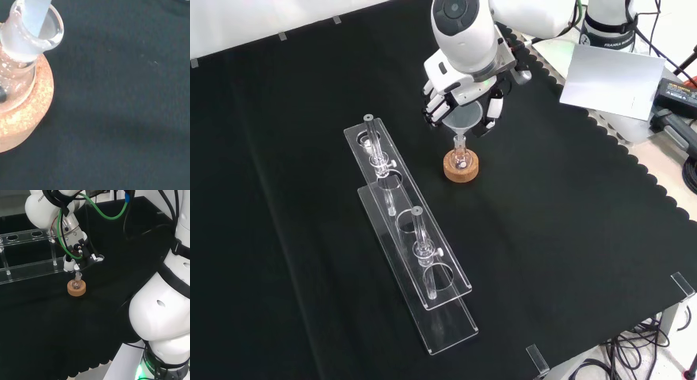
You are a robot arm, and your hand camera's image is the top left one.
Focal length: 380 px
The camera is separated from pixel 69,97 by 27.4 centimetres.
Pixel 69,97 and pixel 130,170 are 6.7 centimetres apart.
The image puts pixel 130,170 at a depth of 26.8 centimetres.
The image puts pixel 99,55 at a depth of 30.4 centimetres.
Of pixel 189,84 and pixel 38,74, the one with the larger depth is pixel 189,84.
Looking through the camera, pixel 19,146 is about 24.0 centimetres away.
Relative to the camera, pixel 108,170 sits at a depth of 26.0 centimetres.
